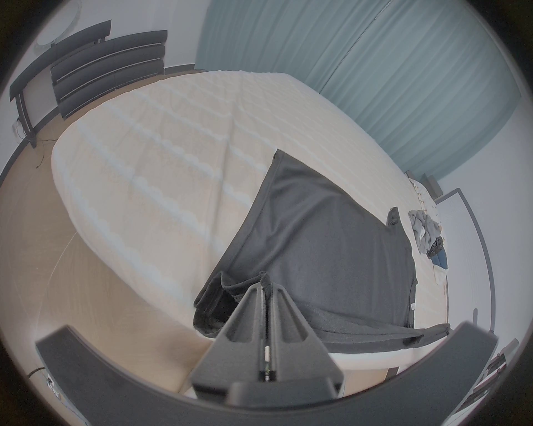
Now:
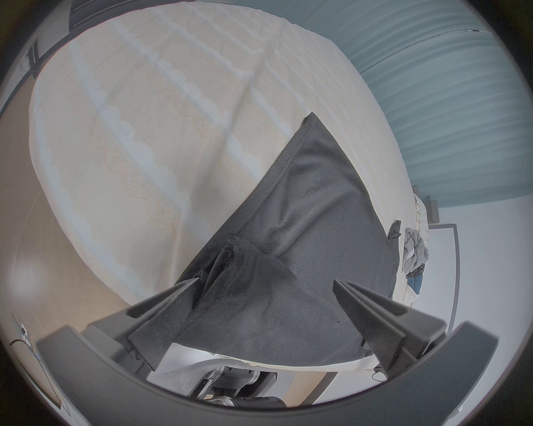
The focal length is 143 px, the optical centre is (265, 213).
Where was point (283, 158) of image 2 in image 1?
[263, 188]
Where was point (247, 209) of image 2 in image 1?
[246, 227]
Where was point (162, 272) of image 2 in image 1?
[195, 278]
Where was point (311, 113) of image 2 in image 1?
[277, 149]
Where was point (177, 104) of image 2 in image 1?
[185, 170]
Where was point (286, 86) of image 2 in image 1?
[255, 135]
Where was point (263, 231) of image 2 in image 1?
[261, 240]
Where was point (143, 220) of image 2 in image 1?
[179, 245]
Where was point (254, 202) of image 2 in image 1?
[250, 221]
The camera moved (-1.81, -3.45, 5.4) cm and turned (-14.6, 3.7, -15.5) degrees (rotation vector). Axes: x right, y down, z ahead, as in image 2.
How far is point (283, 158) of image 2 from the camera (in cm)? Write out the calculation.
In image 1: (263, 188)
Lens distortion: small
Without the rotation = (263, 188) rotated by (14.6, -3.7, 15.5) degrees = (266, 147)
Parallax in x = 266 − 283 = -17 px
Pixels from centre = 266 − 265 = 1 px
Depth = (focal length × move right − pixels from centre × move ahead) ÷ parallax = (143 × (-1.81) − 1 × 5.4) ÷ (-17) = (-258.83 − 5.4) ÷ (-17) = -264.23 ÷ (-17) = 15.5 cm
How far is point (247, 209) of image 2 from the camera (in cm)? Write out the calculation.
In image 1: (246, 227)
Lens distortion: small
Without the rotation = (246, 227) rotated by (14.6, -3.7, 15.5) degrees = (238, 184)
Parallax in y = 184 − 209 = -25 px
Pixels from centre = 184 − 213 = -29 px
Depth = (focal length × move down − pixels from centre × move ahead) ÷ parallax = (143 × (-3.45) − (-29) × 5.4) ÷ (-25) = (-493.35 − (-156.6)) ÷ (-25) = -336.75 ÷ (-25) = 13.5 cm
